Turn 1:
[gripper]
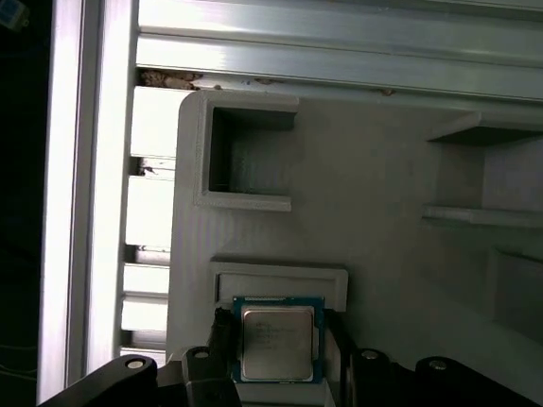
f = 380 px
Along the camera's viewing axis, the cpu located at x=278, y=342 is 6.0 inches out.
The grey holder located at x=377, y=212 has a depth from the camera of 6.5 inches.
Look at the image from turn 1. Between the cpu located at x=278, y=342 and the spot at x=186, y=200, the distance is 2.8 inches.
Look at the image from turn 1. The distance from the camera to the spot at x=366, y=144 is 6.4 inches.
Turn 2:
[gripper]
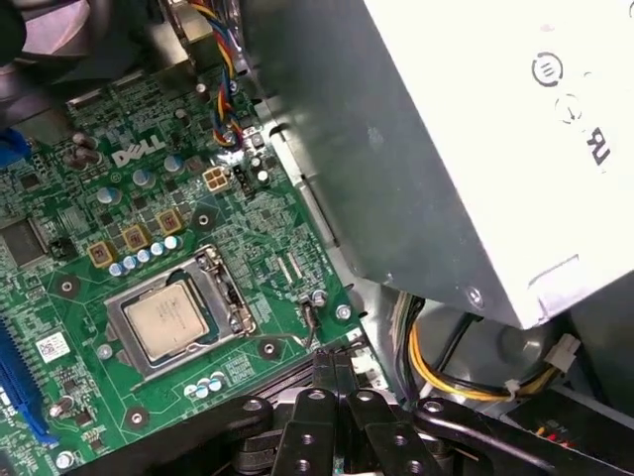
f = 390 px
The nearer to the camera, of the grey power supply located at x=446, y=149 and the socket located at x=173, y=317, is the grey power supply.
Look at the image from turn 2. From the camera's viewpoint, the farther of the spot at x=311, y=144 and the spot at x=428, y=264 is the spot at x=311, y=144.
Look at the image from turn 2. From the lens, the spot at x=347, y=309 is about 8.2 inches away.
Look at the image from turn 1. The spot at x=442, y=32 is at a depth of 6.7 inches.
